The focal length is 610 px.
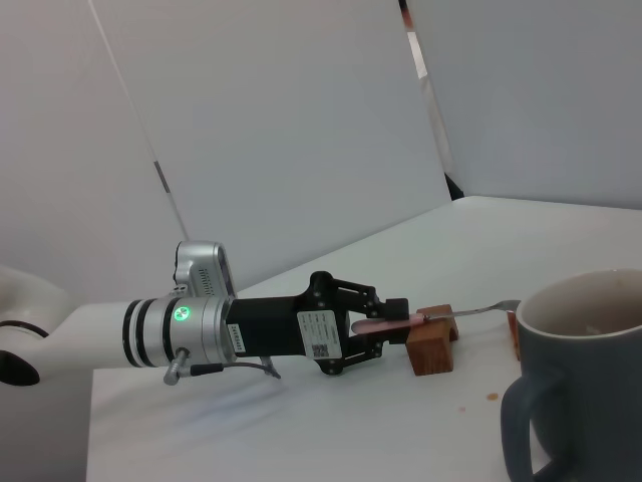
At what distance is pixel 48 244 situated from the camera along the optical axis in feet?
2.55

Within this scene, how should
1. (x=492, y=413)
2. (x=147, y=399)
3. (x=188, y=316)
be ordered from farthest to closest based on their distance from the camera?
(x=147, y=399)
(x=188, y=316)
(x=492, y=413)

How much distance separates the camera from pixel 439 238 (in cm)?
80.2

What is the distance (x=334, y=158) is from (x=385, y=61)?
0.16 metres

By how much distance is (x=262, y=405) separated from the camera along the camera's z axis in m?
0.51

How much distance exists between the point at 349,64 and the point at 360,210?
211mm

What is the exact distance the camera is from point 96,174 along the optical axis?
784 mm

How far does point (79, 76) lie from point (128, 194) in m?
0.15

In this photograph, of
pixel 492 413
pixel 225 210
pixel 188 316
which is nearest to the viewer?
pixel 492 413

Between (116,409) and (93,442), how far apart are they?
0.06m

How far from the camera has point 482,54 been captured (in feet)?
2.60

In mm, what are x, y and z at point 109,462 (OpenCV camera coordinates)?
(-176, 178, 496)

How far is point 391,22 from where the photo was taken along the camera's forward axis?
0.89 m

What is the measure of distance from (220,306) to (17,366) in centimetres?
17.0

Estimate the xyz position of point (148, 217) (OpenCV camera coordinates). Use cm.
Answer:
(-23.9, -3.3, 81.4)

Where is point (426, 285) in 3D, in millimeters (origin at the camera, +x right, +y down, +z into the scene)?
(106, 46, 650)

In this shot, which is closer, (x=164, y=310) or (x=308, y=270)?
(x=164, y=310)

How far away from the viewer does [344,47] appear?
868mm

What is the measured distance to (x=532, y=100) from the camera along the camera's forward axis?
745mm

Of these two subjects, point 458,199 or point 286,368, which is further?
point 458,199

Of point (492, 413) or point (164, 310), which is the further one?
point (164, 310)

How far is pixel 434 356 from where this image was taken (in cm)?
46.3

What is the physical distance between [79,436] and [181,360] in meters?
0.43
